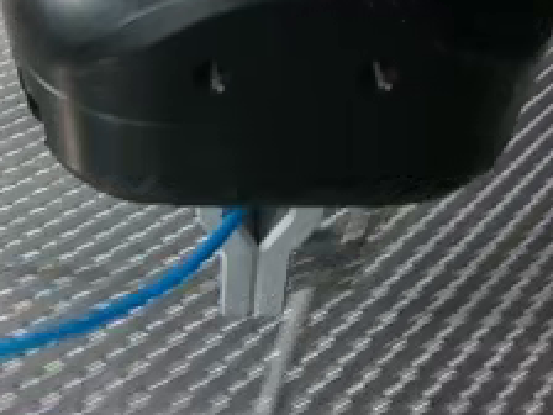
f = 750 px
The z-distance from the camera to the thin post at pixel (275,371) is 31.3 cm.
The range from the camera to the spot at (517,356) is 41.4 cm.
Measured in 3D, the distance from the thin post at pixel (275,371) to the spot at (541,250) is 24.9 cm.
The direct distance between the spot at (87,305) and the spot at (319,312) works out to 12.5 cm.
